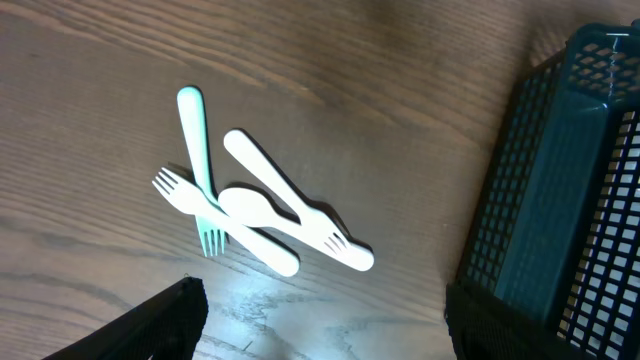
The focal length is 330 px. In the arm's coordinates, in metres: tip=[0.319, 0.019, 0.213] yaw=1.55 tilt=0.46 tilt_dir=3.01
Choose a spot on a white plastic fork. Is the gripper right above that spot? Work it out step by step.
White plastic fork: pixel (316, 223)
Spot straight below the gripper: (308, 216)
Gap right in the image: about 0.007 m
Gap up in the image: about -0.006 m
Image right, in the arm's axes = (cos(yaw), sin(yaw)) = (cos(1.55), sin(1.55)) = (0.021, 1.000)
Image up, in the arm's axes = (-sin(yaw), cos(yaw)) = (-1.000, 0.021)
Move = gap right * image right + gap up * image up = 0.007 * (0.021, 1.000) + (-0.006) * (-1.000, 0.021) = (0.006, 0.007) m
New position = tip + move = (0.319, 0.019) + (0.006, 0.007) = (0.325, 0.026) m
Distance to move = sqrt(0.006^2 + 0.007^2) = 0.009 m
Lined up (within 0.02 m)? 0.009 < 0.02, so yes
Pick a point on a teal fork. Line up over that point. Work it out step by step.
Teal fork: pixel (190, 95)
Spot straight below the gripper: (308, 216)
Gap right in the image: about -0.112 m
Gap up in the image: about 0.113 m
Image right, in the arm's axes = (cos(yaw), sin(yaw)) = (cos(1.55), sin(1.55)) = (0.021, 1.000)
Image up, in the arm's axes = (-sin(yaw), cos(yaw)) = (-1.000, 0.021)
Move = gap right * image right + gap up * image up = -0.112 * (0.021, 1.000) + 0.113 * (-1.000, 0.021) = (-0.115, -0.110) m
New position = tip + move = (0.319, 0.019) + (-0.115, -0.110) = (0.204, -0.091) m
Distance to move = sqrt((-0.115)^2 + (-0.110)^2) = 0.159 m
Lined up already (within 0.02 m)? 0.159 >= 0.02, so no
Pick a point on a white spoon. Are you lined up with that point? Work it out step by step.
White spoon: pixel (245, 205)
Spot straight below the gripper: (308, 216)
Gap right in the image: about -0.059 m
Gap up in the image: about 0.010 m
Image right, in the arm's axes = (cos(yaw), sin(yaw)) = (cos(1.55), sin(1.55)) = (0.021, 1.000)
Image up, in the arm's axes = (-sin(yaw), cos(yaw)) = (-1.000, 0.021)
Move = gap right * image right + gap up * image up = -0.059 * (0.021, 1.000) + 0.010 * (-1.000, 0.021) = (-0.011, -0.059) m
New position = tip + move = (0.319, 0.019) + (-0.011, -0.059) = (0.308, -0.040) m
Distance to move = sqrt((-0.011)^2 + (-0.059)^2) = 0.060 m
Lined up (within 0.02 m)? 0.060 >= 0.02, so no
